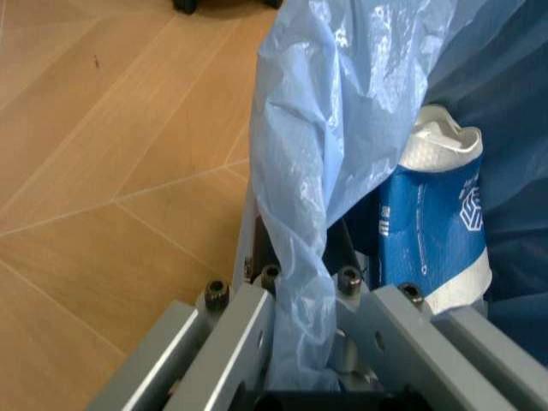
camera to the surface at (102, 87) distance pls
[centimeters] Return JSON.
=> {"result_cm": 57.8}
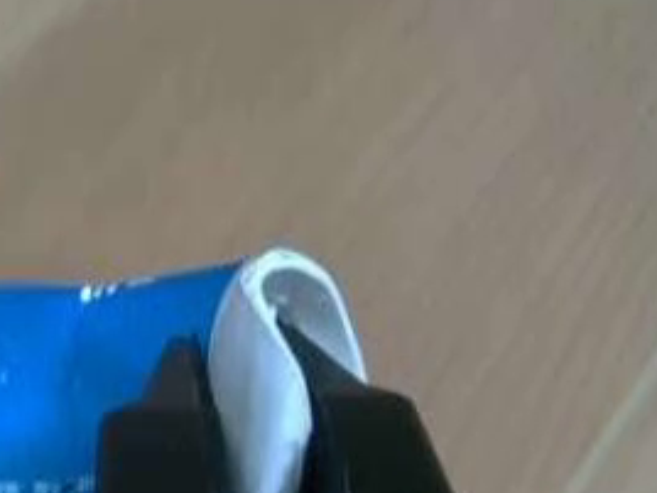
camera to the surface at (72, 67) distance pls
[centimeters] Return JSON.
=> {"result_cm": 22.0}
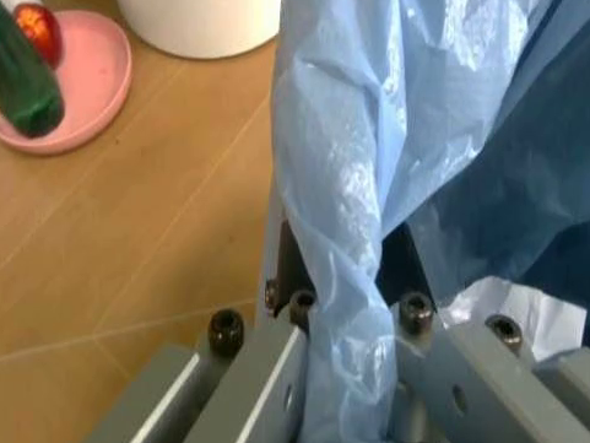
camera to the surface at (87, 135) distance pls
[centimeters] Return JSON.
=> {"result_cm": 56.7}
